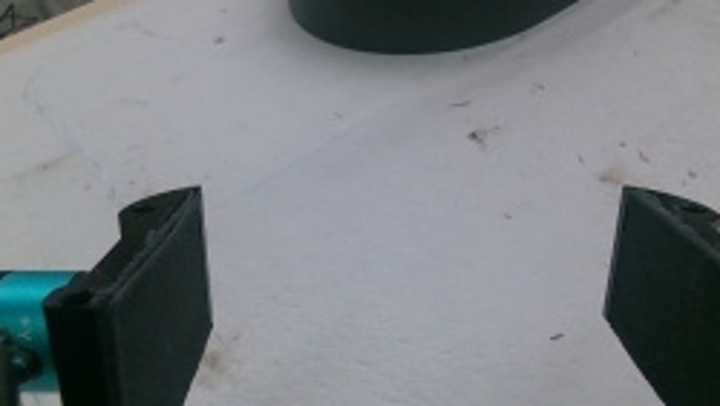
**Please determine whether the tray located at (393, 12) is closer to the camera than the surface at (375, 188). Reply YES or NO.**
NO

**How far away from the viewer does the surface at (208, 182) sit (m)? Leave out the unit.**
0.24

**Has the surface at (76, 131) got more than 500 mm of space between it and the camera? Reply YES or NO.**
NO

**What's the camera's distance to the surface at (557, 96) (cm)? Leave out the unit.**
25

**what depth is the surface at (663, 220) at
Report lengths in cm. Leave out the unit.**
9

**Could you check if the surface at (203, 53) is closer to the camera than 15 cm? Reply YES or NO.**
NO

